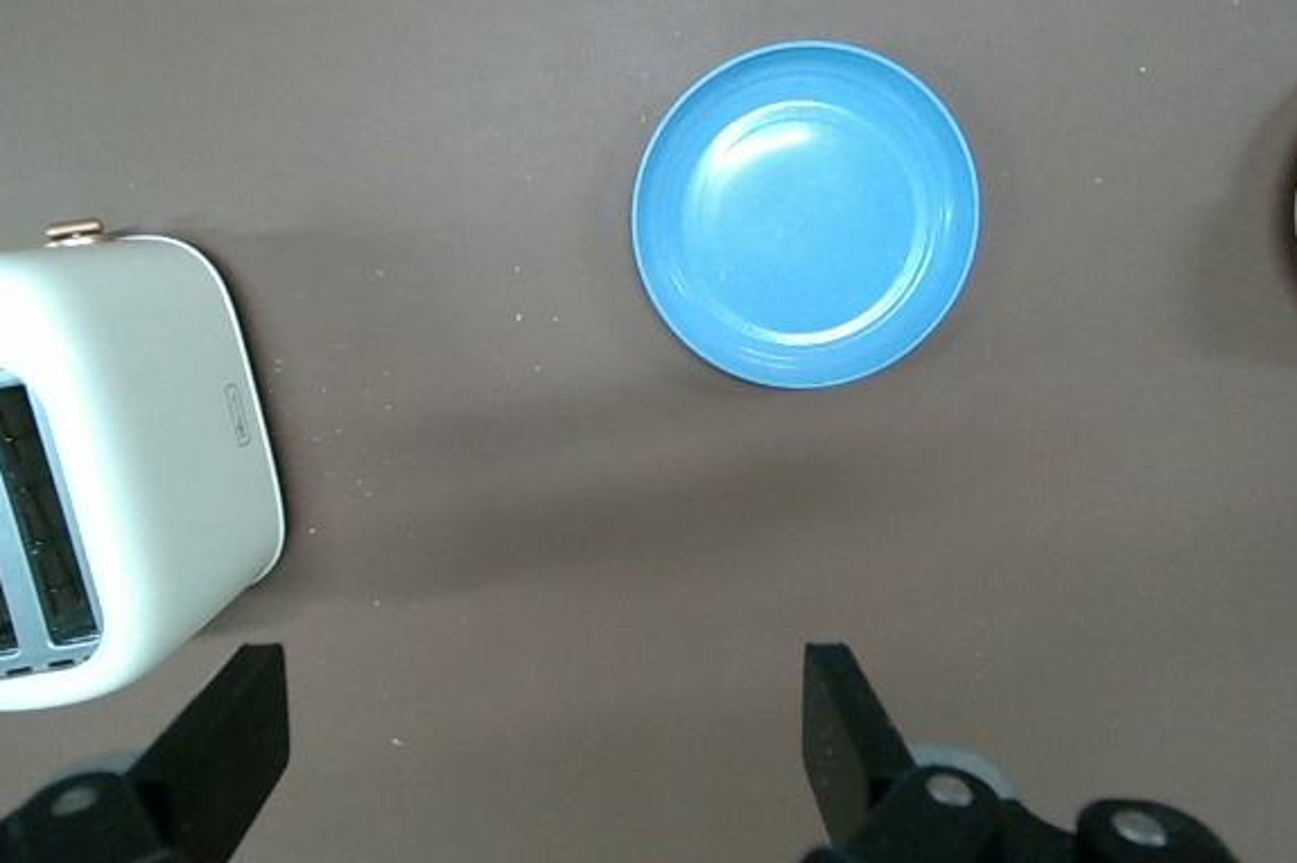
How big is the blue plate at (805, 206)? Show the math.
Actual span ≈ 19.8 cm
Edge pixels: (682, 338), (930, 91)
Span in pixels = √((930 − 682)² + (338 − 91)²) = 350 px
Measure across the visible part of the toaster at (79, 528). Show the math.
Actual span ≈ 26.3 cm
Edge pixels: (79, 222), (79, 699)
Span in pixels = 699 − 222 = 477 px
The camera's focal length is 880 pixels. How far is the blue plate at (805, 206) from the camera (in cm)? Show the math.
Depth = focal length × actual span ÷ span in pixels = 880 × 19.8 ÷ 350 = 49.8 cm
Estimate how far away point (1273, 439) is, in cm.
52.9
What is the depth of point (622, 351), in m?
0.54
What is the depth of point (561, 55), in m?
0.52
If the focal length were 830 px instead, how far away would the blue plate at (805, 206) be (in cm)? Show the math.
Depth = focal length × actual span ÷ span in pixels = 830 × 19.8 ÷ 350 = 47.0 cm
